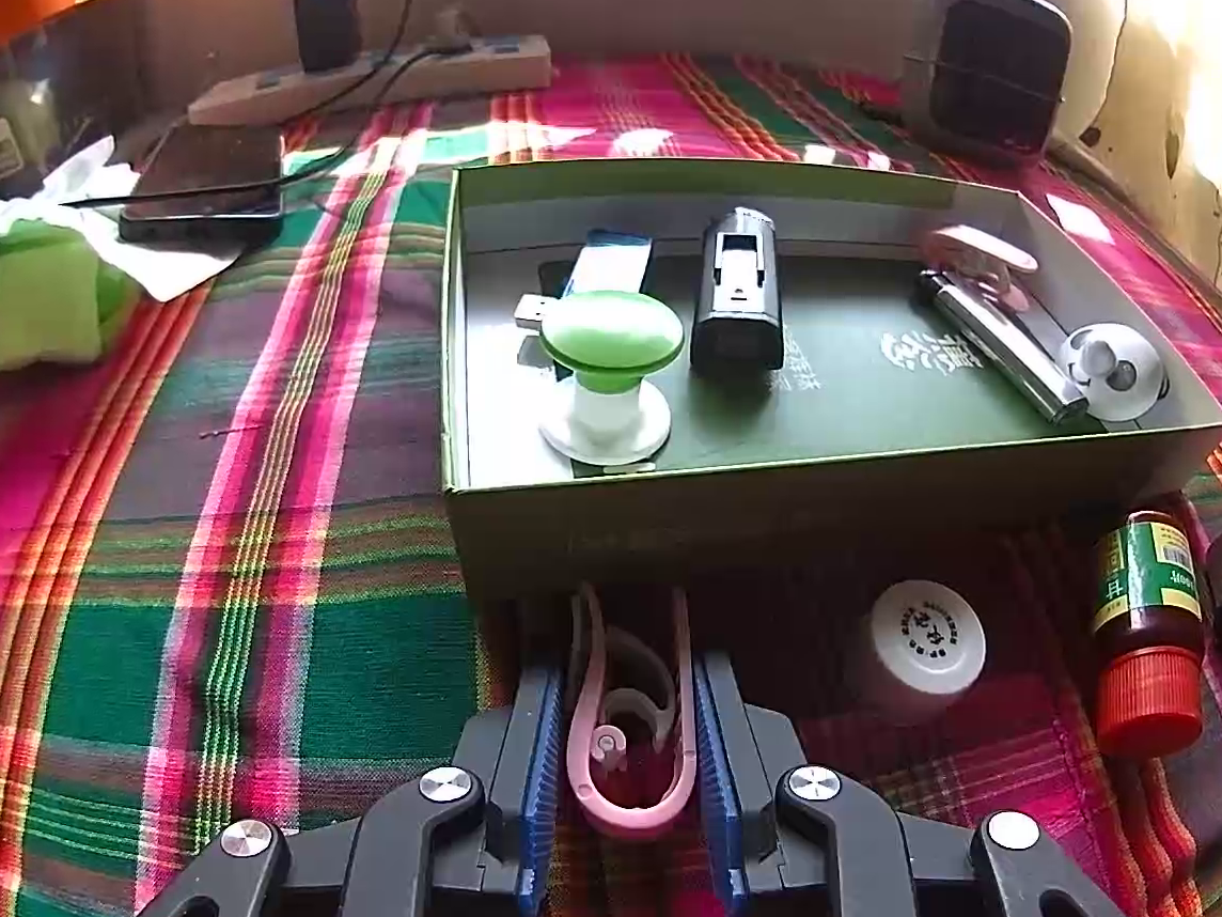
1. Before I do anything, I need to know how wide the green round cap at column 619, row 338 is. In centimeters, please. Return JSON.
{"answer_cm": 3.2}
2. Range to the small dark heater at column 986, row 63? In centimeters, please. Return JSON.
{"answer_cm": 31.6}
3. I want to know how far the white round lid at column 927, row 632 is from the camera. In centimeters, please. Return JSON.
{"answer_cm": 11.9}
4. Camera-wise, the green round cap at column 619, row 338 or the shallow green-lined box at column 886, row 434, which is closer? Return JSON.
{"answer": "green round cap"}
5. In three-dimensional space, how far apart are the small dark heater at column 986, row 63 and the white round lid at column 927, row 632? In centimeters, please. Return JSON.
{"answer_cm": 40.6}
